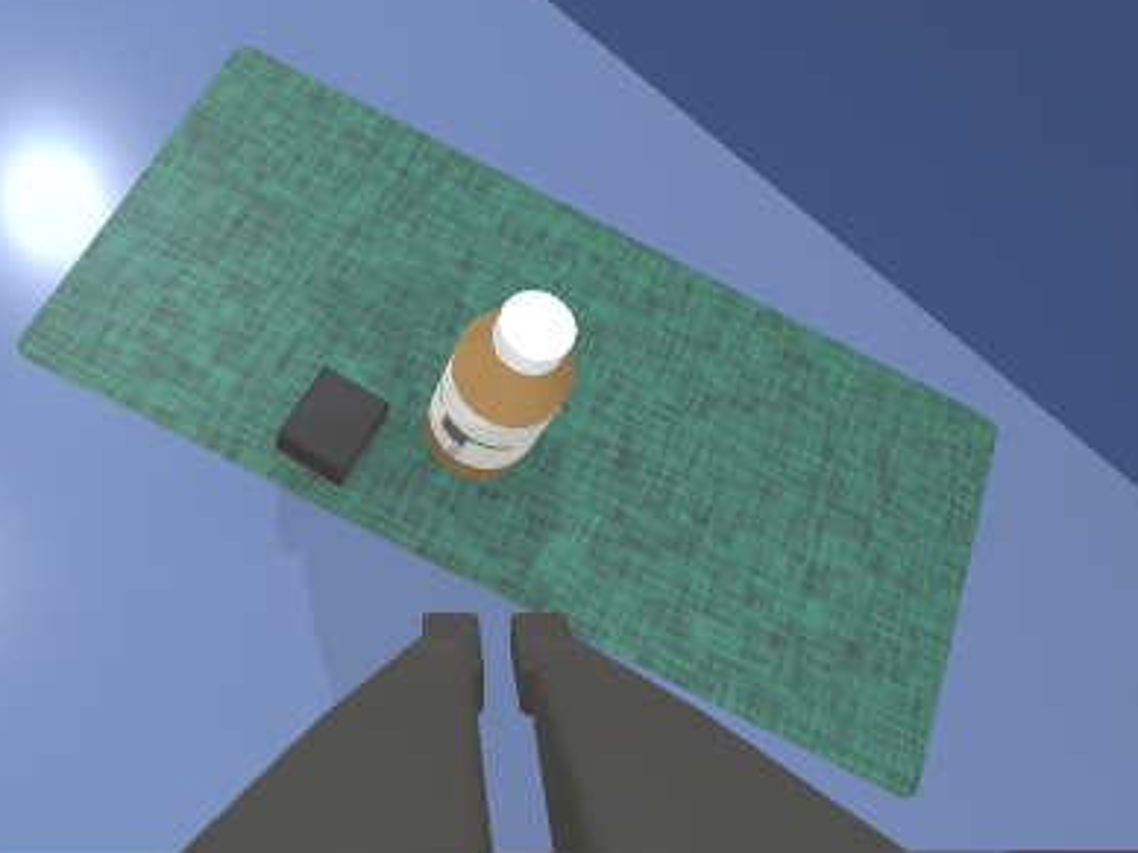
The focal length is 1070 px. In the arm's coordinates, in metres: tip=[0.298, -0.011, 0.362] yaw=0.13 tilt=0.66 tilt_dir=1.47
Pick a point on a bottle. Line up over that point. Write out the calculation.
Bottle: pixel (503, 385)
Going straight down, the gripper lands at: (317, 783)
Gap right in the picture ≈ 0.059 m
Gap up in the picture ≈ 0.143 m
Picture right, in the arm's axes = (cos(yaw), sin(yaw)) = (cos(0.13), sin(0.13)) = (0.992, 0.130)
Picture up, in the arm's axes = (-sin(yaw), cos(yaw)) = (-0.130, 0.992)
Move = gap right × picture right + gap up × picture up = 0.059 × (0.992, 0.130) + 0.143 × (-0.130, 0.992) = (0.040, 0.150) m
Goal = tip + move = (0.298, -0.011) + (0.040, 0.150) = (0.338, 0.139) m
Length of the move = √(0.040² + 0.150²) = 0.155 m
Lined up to begin with (within 0.02 m)? 0.155 ≥ 0.02, so no
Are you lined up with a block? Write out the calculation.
Block: pixel (332, 426)
Going straight down, the gripper lands at: (317, 783)
Gap right in the picture ≈ -0.002 m
Gap up in the picture ≈ 0.146 m
Picture right, in the arm's axes = (cos(yaw), sin(yaw)) = (cos(0.13), sin(0.13)) = (0.992, 0.130)
Picture up, in the arm's axes = (-sin(yaw), cos(yaw)) = (-0.130, 0.992)
Move = gap right × picture right + gap up × picture up = -0.002 × (0.992, 0.130) + 0.146 × (-0.130, 0.992) = (-0.021, 0.145) m
Goal = tip + move = (0.298, -0.011) + (-0.021, 0.145) = (0.277, 0.134) m
Length of the move = √((-0.021)² + 0.145²) = 0.147 m
Lined up (within 0.02 m)? 0.147 ≥ 0.02, so no
